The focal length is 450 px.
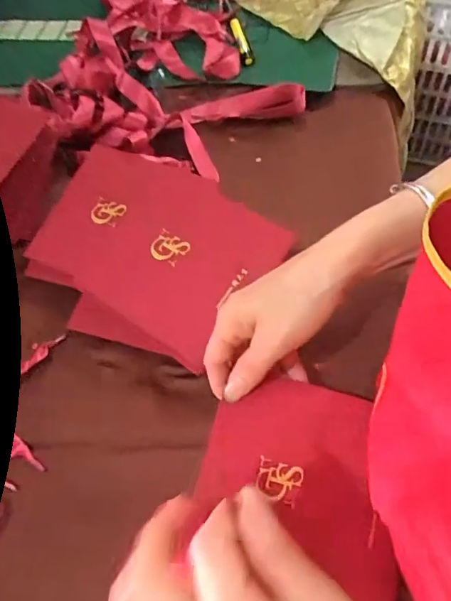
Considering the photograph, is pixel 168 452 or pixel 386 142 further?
pixel 386 142

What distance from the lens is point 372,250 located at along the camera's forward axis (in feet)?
0.927

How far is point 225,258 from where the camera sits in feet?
1.248

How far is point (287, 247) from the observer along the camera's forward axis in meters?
0.379

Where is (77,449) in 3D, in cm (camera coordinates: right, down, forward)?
(-11.8, 11.9, 35.9)

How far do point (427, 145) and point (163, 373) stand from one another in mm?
903

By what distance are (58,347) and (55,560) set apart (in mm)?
165

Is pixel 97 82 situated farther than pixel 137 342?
Yes

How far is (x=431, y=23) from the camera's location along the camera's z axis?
0.778 meters

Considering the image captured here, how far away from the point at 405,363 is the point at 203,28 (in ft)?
1.526

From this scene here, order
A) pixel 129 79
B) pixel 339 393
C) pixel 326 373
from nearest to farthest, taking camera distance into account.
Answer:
pixel 339 393 → pixel 326 373 → pixel 129 79

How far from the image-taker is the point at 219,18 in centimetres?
53.6

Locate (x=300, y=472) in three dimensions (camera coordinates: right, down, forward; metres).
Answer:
(0.050, 0.115, 0.301)

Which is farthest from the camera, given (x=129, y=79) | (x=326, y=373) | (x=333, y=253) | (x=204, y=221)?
(x=129, y=79)

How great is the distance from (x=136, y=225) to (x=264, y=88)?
0.209 metres

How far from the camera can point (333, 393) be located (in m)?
0.316

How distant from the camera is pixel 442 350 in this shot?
0.705ft

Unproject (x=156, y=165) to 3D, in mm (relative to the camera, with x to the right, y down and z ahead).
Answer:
(-68, -134, 444)

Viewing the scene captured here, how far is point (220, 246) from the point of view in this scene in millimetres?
386

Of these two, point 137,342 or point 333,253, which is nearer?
point 333,253

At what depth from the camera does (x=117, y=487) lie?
34.6cm

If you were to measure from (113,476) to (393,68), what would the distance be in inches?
19.04

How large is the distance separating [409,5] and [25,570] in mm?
684
